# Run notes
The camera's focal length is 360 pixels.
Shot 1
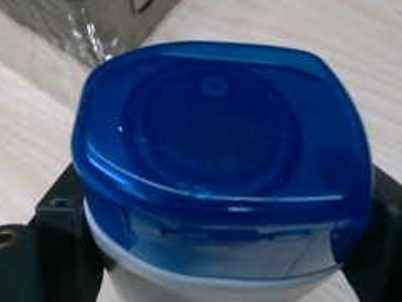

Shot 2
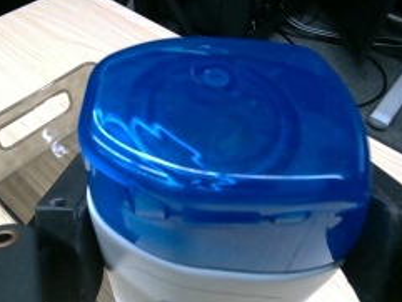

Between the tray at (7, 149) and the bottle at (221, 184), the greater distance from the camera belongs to the tray.
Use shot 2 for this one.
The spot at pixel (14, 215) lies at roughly 25.3 cm from the camera.
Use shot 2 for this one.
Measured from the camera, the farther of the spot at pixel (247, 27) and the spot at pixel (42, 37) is the spot at pixel (247, 27).
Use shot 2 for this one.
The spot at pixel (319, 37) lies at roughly 162.1 cm from the camera.
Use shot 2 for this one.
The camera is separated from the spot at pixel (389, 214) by 7.3 cm.
